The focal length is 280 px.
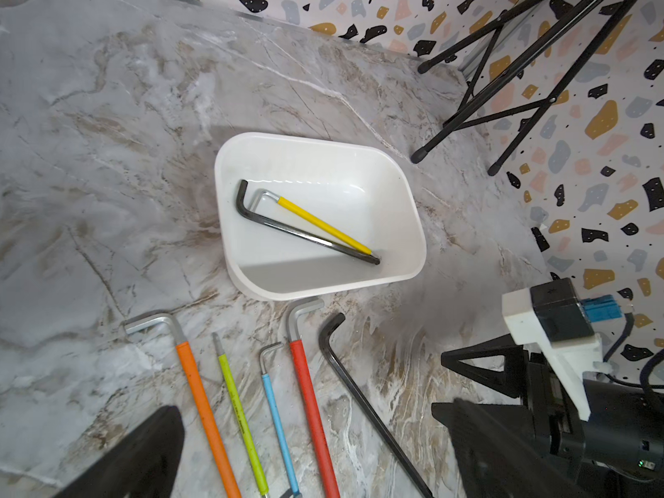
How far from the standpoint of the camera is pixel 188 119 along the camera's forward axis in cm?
31.9

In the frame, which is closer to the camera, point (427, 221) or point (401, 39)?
point (427, 221)

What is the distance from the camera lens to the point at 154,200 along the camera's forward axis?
27.4cm

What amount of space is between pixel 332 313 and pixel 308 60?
370mm

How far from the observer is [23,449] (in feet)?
0.589

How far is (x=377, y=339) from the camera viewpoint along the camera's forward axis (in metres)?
0.353

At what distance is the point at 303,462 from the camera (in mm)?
267

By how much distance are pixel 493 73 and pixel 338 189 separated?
59.6 centimetres

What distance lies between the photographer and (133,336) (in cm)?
23.1

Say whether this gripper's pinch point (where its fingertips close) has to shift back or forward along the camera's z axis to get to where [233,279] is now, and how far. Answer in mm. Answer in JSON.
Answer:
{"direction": "forward", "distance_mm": 166}

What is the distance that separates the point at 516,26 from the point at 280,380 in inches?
32.90

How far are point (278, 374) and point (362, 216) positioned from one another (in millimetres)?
222

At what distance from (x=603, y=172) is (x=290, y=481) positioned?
75.2cm

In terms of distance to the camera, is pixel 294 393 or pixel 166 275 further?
pixel 294 393

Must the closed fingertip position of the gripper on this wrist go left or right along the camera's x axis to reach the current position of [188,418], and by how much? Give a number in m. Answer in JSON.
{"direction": "left", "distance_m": 0.120}

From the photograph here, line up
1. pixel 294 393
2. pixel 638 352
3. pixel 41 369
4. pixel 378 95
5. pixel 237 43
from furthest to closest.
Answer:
1. pixel 638 352
2. pixel 378 95
3. pixel 237 43
4. pixel 294 393
5. pixel 41 369

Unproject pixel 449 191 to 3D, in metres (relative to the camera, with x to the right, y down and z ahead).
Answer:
(0.213, -0.098, 0.528)

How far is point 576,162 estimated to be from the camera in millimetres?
621

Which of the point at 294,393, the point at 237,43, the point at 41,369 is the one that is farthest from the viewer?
the point at 237,43

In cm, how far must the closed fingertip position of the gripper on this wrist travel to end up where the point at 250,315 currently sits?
20.9

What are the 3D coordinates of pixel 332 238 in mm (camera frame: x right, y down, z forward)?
(-1, -11, 361)

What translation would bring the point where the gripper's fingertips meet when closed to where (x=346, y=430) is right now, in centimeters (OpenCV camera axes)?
(2.1, 13.1, 20.5)

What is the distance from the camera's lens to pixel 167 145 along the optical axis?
0.975 feet

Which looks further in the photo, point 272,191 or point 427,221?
point 427,221

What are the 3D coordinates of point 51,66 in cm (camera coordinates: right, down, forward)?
(-27.6, -16.8, 26.6)

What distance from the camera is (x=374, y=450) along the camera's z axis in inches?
12.06

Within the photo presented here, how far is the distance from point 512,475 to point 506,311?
0.173 metres
